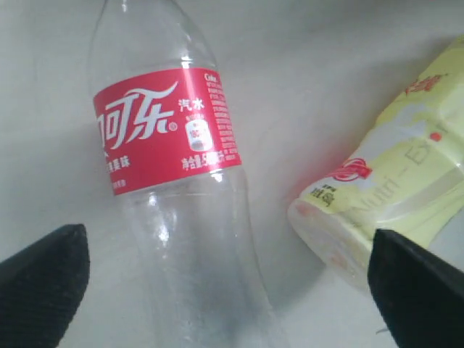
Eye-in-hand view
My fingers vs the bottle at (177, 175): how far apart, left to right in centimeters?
The lateral move that lines the hand up with the bottle at (177, 175) is 2.4 cm left.
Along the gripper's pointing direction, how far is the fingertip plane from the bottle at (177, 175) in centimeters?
The axial distance from the jaws to the bottle at (177, 175) is 3.5 cm.
